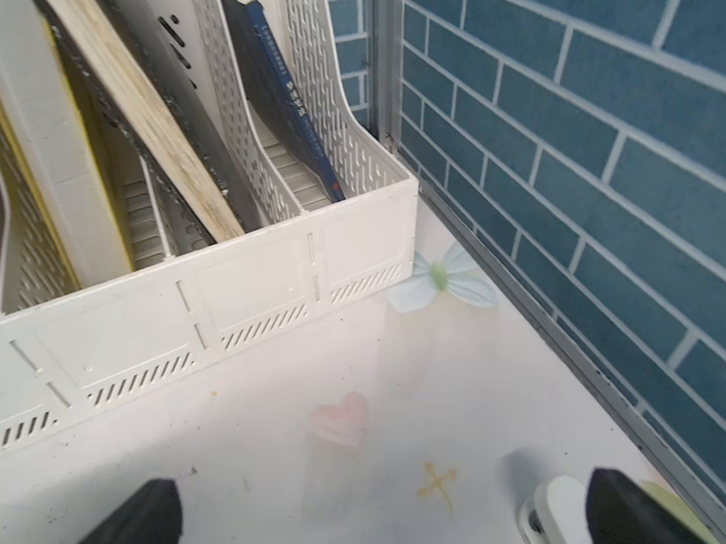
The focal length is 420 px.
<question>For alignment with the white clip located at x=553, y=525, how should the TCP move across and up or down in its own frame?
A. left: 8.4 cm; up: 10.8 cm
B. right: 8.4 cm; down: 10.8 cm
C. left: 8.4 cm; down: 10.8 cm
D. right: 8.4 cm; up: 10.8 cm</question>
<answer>B</answer>
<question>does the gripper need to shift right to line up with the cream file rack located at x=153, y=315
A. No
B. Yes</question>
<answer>A</answer>
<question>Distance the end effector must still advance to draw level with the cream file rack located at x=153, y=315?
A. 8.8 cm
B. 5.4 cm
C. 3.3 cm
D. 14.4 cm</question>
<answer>D</answer>
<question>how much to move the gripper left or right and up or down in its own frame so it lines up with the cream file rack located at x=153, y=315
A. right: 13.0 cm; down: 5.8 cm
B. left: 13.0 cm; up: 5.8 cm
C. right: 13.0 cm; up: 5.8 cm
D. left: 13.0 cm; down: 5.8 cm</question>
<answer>D</answer>
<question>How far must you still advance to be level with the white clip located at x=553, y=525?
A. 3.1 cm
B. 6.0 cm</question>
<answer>B</answer>
